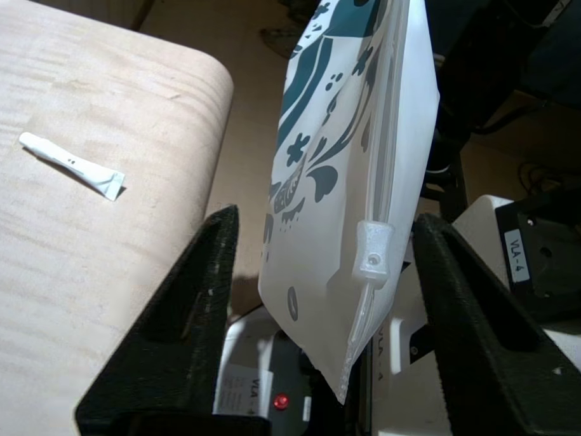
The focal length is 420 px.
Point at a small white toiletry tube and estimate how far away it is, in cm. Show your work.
Pixel: (70, 165)
Endpoints: (20, 144), (121, 189)
Size in pixels = sqrt((121 - 20)**2 + (189 - 144)**2) = 111 px
True size ~ 7.4 cm
Depth = focal length * true size / size in pixels = 420 * 7.4 / 111 = 28.0 cm
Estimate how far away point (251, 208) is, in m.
1.211
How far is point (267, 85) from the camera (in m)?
1.510
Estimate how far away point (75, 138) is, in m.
0.297
